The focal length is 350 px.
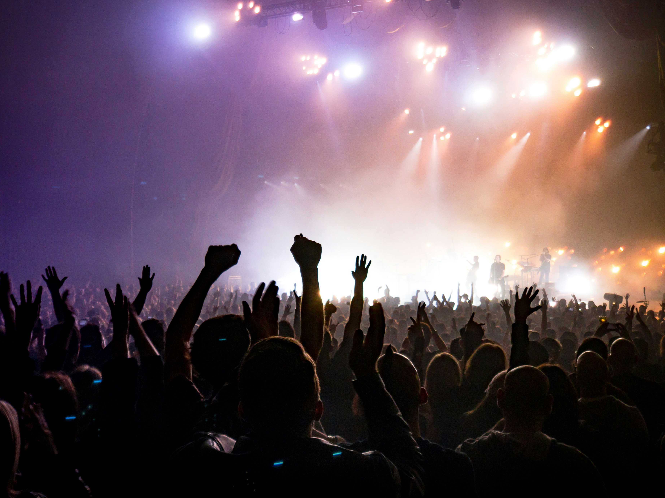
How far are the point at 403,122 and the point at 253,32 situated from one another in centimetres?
1259

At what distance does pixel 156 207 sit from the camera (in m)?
22.0

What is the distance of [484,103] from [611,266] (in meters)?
13.3

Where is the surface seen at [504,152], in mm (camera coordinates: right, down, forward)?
(12517, -7087, 25986)

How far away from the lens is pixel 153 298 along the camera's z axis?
42.6 feet

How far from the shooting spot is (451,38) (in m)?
18.1

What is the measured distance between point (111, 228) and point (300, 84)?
555 inches

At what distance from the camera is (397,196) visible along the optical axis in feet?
91.9

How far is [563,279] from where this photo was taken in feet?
79.7

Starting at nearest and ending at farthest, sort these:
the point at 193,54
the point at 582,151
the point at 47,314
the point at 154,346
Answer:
the point at 154,346, the point at 47,314, the point at 193,54, the point at 582,151

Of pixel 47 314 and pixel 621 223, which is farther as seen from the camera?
pixel 621 223

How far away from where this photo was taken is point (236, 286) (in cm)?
2461

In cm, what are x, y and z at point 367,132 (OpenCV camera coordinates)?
(233, -783, 2362)

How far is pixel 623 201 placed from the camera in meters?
21.2

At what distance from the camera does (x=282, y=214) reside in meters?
26.7

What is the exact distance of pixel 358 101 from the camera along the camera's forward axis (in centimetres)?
2141

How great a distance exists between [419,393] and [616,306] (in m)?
13.1

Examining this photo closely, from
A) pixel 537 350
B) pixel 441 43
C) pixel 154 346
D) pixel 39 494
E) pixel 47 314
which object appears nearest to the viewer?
pixel 39 494

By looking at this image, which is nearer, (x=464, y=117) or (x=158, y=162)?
(x=158, y=162)

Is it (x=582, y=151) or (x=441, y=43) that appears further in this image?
(x=582, y=151)

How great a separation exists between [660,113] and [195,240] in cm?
2632

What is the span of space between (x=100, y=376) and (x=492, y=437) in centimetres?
310

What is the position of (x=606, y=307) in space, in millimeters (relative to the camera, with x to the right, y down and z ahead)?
(11986, 2567, 15942)
